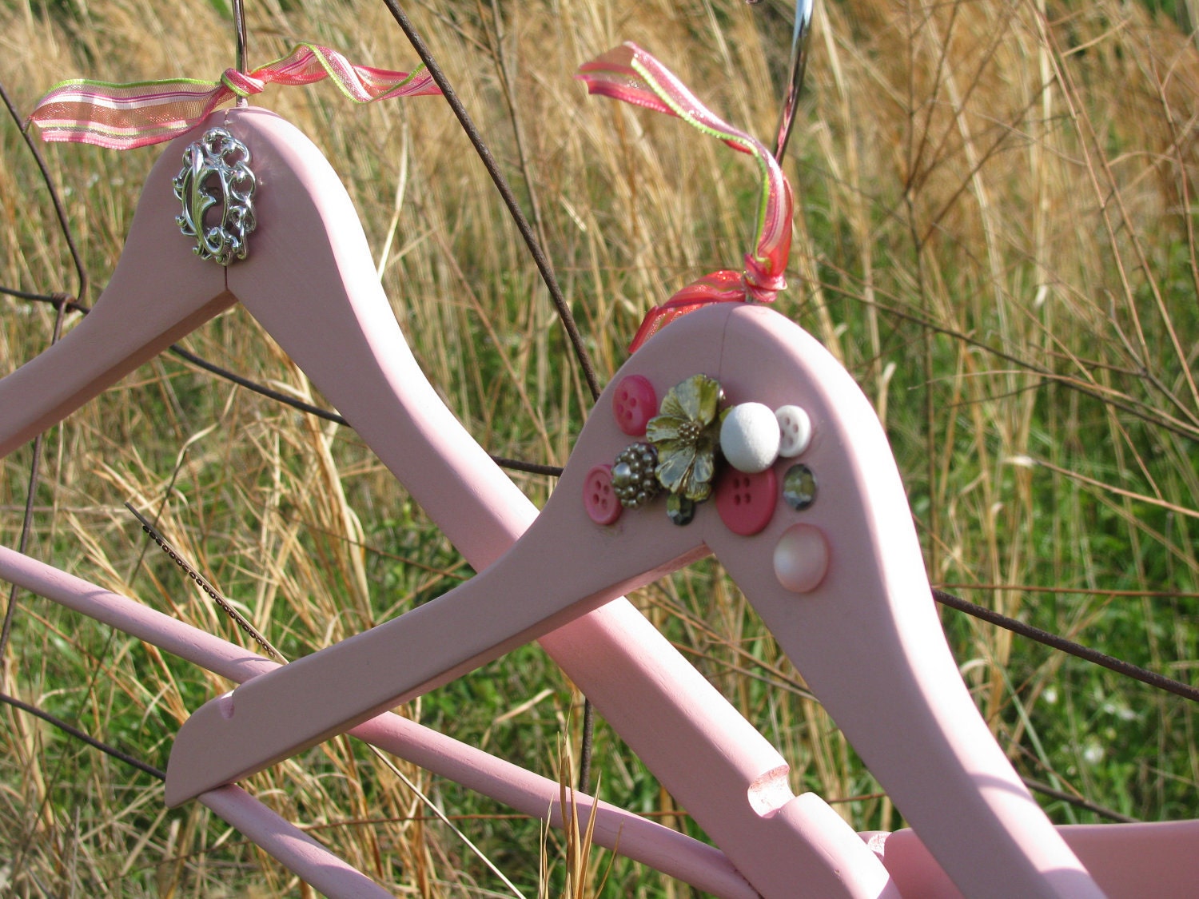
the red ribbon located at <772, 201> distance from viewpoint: 48.4 cm
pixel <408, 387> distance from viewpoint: 56.7 cm
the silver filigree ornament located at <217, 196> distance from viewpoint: 60.0 cm
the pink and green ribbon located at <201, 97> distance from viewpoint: 60.6 cm
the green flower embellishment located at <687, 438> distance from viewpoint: 48.7 cm
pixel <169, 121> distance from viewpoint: 61.5 cm
